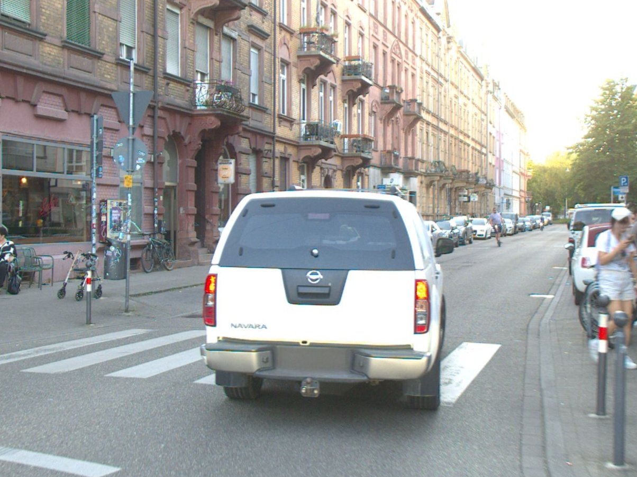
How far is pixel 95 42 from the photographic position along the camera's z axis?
2112cm

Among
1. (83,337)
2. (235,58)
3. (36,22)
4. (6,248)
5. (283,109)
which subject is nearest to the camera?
(83,337)

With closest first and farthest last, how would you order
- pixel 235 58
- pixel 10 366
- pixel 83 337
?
pixel 10 366, pixel 83 337, pixel 235 58

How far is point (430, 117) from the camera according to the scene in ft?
210

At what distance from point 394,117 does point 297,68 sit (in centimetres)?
1817

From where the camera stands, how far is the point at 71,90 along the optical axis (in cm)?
2014

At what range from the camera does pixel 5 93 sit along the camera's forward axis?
17.8m

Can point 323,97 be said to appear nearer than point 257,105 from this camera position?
No

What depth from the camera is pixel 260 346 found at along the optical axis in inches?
245

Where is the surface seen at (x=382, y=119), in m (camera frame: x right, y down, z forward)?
(3.72, -6.61, 49.36)

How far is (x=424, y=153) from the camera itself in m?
61.9

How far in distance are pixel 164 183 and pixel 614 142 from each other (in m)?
57.0

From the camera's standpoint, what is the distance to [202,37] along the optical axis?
26.8m

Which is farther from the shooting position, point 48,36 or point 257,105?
point 257,105

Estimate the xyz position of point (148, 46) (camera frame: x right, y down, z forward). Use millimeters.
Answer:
(-4713, -5087, 23648)

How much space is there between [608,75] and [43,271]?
62.9 meters

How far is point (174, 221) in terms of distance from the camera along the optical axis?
25.8m

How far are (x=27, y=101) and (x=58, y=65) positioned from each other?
1.41 metres

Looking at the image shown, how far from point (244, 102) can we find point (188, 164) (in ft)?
16.8

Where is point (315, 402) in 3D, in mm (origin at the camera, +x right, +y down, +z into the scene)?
(-23, 1133, 6214)

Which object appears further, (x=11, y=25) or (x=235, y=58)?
(x=235, y=58)

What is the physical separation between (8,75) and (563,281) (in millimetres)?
14077

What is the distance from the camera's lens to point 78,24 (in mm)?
20591
